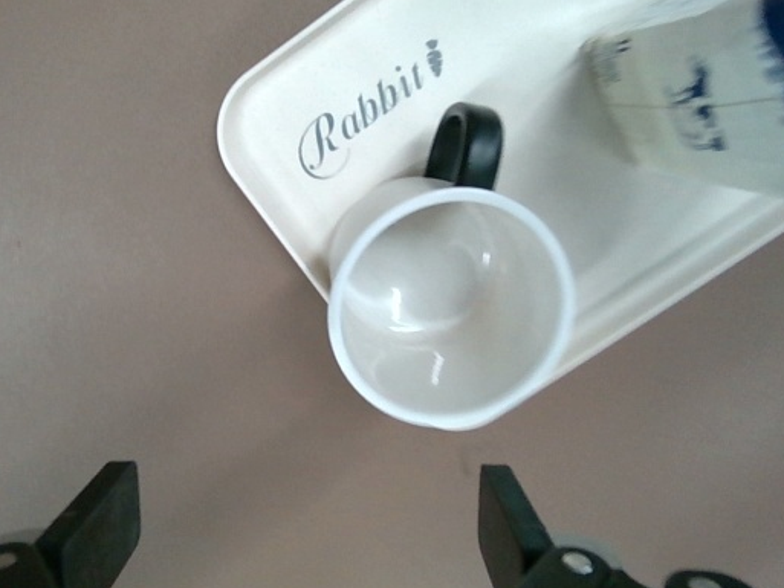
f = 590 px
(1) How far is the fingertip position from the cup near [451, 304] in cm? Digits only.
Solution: 17.3
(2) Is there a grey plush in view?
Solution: No.
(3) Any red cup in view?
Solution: No.
